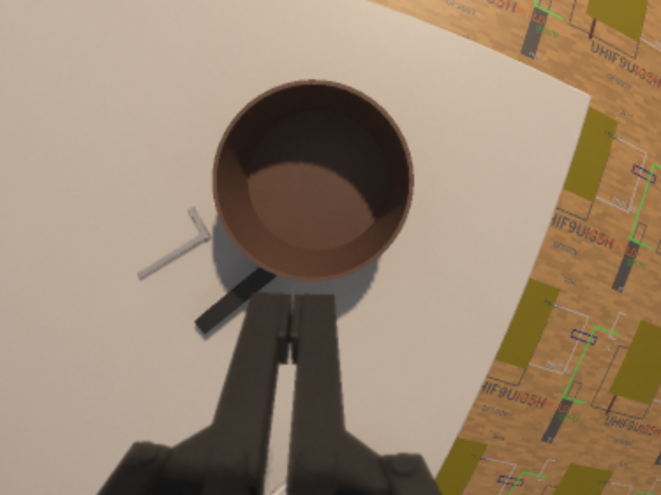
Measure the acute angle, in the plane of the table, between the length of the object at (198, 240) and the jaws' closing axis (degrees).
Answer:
31
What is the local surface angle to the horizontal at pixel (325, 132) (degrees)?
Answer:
0
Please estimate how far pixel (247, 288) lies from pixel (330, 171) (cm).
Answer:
9.4
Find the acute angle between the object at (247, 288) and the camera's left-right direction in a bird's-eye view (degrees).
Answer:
39
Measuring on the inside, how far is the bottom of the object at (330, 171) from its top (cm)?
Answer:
5.7
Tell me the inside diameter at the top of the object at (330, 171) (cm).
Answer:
10.5
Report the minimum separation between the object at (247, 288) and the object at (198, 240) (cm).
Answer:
3.7
